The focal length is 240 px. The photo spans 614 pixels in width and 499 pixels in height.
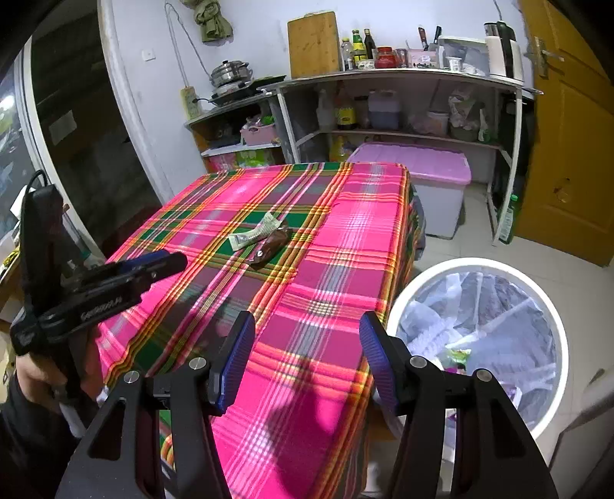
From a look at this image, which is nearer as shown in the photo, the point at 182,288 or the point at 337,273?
the point at 337,273

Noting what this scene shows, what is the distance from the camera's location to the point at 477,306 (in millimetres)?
275

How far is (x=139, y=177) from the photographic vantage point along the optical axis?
2474 millimetres

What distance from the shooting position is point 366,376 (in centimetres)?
16.9

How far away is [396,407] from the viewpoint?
6.1 cm

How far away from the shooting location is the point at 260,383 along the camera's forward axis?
17.9 centimetres

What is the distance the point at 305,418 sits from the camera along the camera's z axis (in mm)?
151

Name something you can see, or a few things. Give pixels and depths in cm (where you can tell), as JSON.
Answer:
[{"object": "purple-lidded storage box", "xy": [415, 163], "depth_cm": 84.1}, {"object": "white trash bin", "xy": [548, 305]}]

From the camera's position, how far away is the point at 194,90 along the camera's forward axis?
111.9 cm

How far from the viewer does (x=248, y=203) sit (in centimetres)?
43.1

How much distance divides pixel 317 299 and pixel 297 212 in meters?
0.173

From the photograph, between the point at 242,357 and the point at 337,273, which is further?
the point at 337,273

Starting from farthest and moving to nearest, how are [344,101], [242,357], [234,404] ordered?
[344,101], [234,404], [242,357]

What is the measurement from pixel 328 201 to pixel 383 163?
17.4 cm

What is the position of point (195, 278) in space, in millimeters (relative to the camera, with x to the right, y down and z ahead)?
(-153, 28, 303)

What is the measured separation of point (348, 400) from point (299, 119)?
1227 millimetres

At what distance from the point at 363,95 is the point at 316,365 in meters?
1.282

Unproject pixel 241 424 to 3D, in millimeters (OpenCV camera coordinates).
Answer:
(-52, 135, 152)
